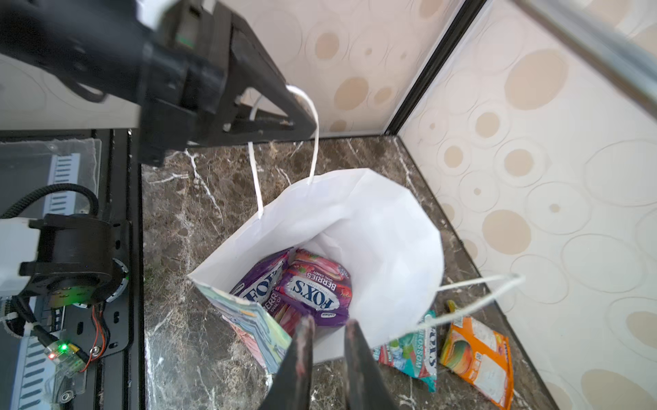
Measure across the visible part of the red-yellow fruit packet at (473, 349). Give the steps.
True size: about 15.5 cm
Edges: (449, 331), (513, 380)
Size in the image = sqrt((513 - 449)^2 + (380 - 331)^2) = 81 px
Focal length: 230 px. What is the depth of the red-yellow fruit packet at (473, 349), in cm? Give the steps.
Distance from the camera = focal length * true size / size in the image = 230 * 15.5 / 81 = 44.0 cm
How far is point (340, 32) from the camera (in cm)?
49.4
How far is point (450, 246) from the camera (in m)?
0.615
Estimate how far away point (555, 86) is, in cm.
44.3
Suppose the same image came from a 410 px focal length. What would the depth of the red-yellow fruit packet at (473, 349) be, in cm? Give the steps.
Distance from the camera = focal length * true size / size in the image = 410 * 15.5 / 81 = 78.5 cm
